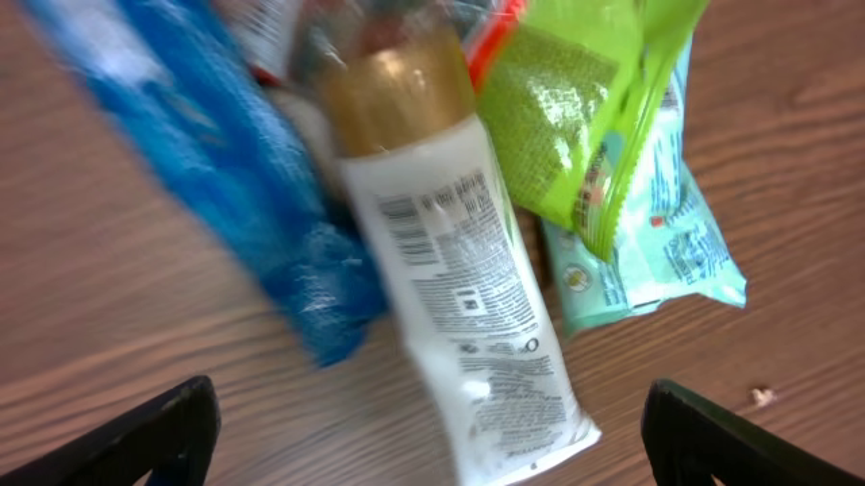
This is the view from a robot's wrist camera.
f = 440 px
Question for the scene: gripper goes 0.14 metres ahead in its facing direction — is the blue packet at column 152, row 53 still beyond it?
nope

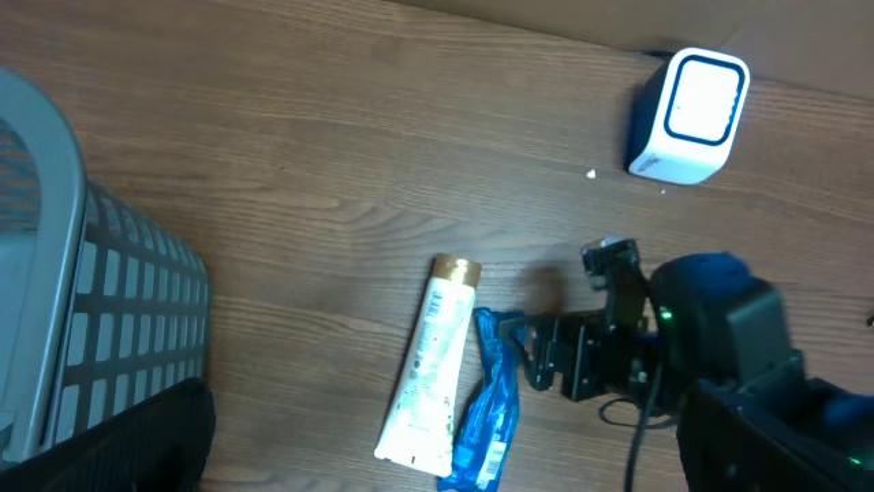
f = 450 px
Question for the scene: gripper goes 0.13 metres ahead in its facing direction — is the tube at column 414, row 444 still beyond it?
yep

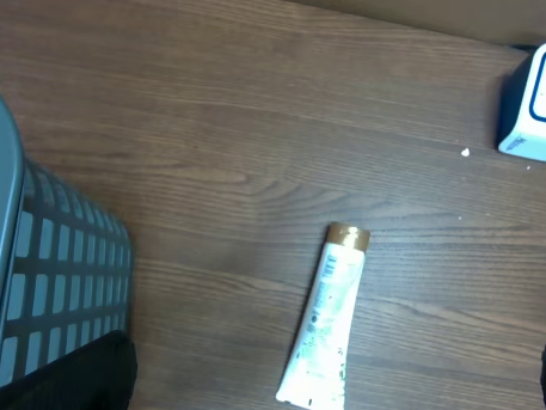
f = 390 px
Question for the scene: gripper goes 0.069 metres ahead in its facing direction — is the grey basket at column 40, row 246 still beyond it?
yep

